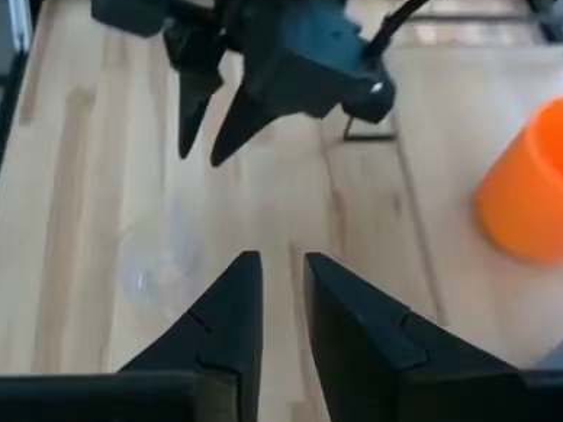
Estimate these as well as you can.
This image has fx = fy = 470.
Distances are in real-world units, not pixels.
**Question:** How far would I have to move to get from point x=481, y=356 to point x=292, y=212 in a straight line?
**Answer:** Roughly 17.9 inches in a straight line.

**Question:** How far does the camera sit from point x=288, y=50?
**Answer:** About 8.1 inches.

**Question:** the depth at point x=118, y=166?
**Answer:** Roughly 20.9 inches from the viewpoint.

**Question:** Of point x=157, y=193 and point x=481, y=356, which has the smaller depth?
**Answer:** Point x=481, y=356 is in front.

**Question:** How far off is point x=276, y=173 from whoever took this picture?
**Answer:** That's 21.4 inches.

**Question:** Kindly provide the distance between point x=288, y=50 and point x=157, y=193.
**Answer:** Straight line: 13.6 inches.

